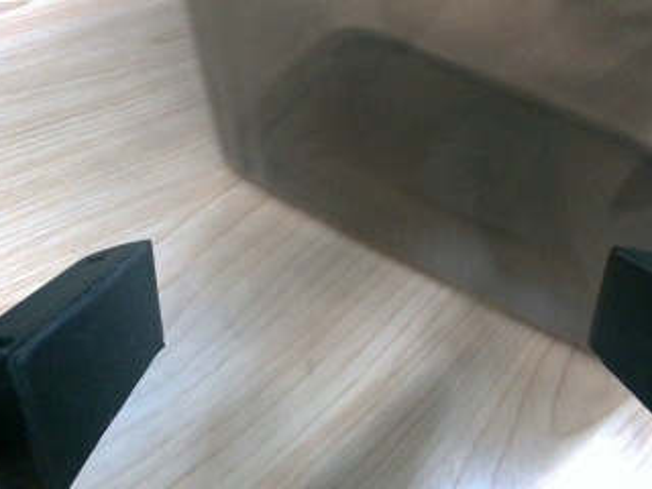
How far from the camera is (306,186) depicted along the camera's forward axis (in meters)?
0.170

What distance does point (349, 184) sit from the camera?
17.2cm

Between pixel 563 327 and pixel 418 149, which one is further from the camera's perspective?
pixel 418 149

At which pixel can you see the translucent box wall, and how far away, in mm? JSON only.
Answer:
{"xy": [473, 174], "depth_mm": 183}

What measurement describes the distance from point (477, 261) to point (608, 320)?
75mm

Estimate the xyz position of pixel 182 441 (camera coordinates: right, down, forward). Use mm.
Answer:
(-39, 53, 119)

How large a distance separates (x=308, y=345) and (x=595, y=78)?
214mm

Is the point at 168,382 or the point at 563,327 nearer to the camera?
the point at 168,382

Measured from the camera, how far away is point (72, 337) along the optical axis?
0.212 ft

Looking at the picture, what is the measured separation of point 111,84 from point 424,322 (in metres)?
0.160

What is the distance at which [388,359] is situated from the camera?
0.448ft

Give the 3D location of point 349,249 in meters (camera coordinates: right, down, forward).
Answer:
(0.008, 0.002, 0.157)

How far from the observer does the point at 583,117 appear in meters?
0.213

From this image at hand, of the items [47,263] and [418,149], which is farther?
[418,149]

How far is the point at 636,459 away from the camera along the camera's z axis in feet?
0.417

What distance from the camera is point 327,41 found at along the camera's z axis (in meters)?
0.222

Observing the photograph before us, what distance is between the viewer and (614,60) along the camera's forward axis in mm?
244

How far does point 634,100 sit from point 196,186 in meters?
0.223
